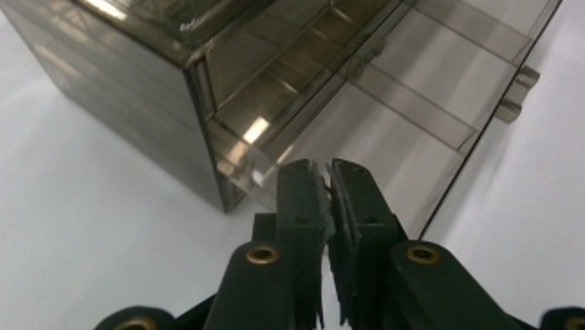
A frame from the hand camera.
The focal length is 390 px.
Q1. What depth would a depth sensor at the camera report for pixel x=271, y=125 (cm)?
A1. About 20.8 centimetres.

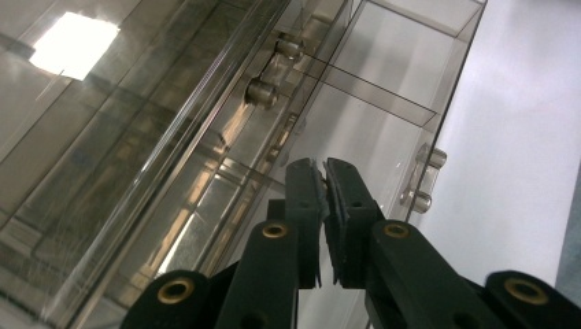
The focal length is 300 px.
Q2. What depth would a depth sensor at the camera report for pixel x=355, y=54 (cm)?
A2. About 22.1 centimetres.

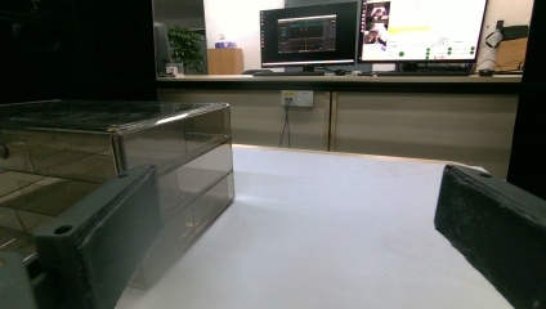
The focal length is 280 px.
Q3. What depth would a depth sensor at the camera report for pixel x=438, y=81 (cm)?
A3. About 103.1 centimetres.

